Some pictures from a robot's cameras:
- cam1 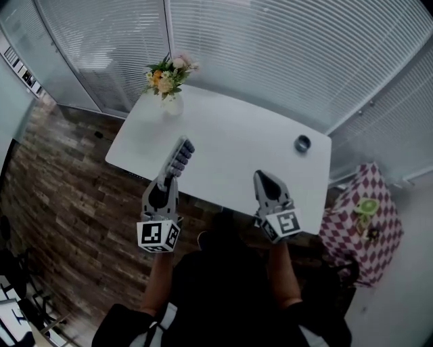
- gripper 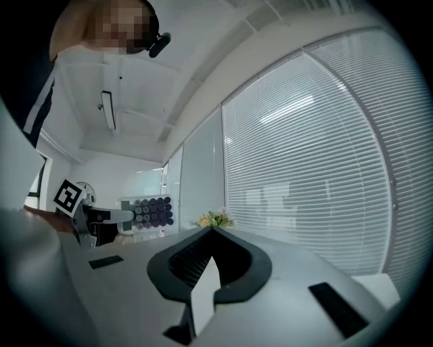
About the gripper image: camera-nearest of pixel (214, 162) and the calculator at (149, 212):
The calculator at (149, 212).
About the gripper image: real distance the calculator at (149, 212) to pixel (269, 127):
78 centimeters.
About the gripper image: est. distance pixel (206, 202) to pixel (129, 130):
338 centimeters.
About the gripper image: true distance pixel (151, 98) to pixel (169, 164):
161 centimeters.
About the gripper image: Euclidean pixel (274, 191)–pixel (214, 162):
64 centimeters.
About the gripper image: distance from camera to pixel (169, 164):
240 centimeters.
